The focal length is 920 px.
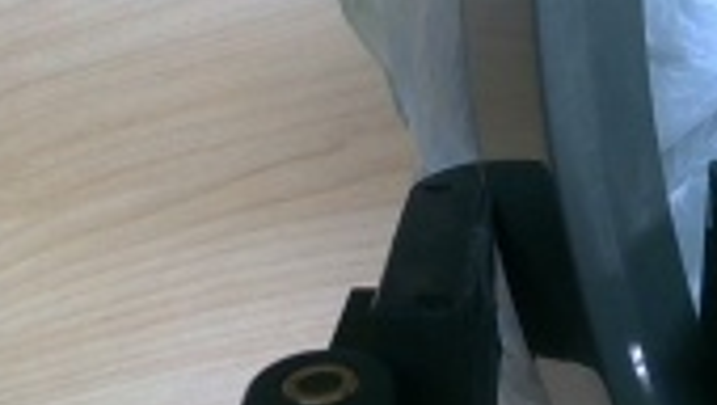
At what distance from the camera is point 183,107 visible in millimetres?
390

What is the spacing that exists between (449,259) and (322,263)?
307 mm

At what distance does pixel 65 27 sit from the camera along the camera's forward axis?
15.43 inches

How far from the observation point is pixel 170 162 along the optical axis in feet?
1.286

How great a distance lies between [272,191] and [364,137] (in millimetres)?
44

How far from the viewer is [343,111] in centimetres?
38.4

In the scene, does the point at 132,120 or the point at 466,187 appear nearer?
the point at 466,187

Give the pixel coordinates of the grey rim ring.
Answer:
[588, 2]

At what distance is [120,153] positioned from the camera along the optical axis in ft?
1.291

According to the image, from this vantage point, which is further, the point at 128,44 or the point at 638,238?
the point at 128,44

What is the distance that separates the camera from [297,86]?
15.18 inches

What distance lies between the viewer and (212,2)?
386 millimetres

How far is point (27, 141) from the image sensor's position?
39.6 cm

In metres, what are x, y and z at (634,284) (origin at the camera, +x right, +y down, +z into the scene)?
(0.027, 0.008, 0.085)

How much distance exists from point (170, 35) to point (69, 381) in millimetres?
148

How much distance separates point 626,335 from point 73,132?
13.44 inches

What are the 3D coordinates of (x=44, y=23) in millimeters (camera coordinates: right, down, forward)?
(-124, -72, 393)

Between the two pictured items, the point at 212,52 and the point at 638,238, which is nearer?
the point at 638,238
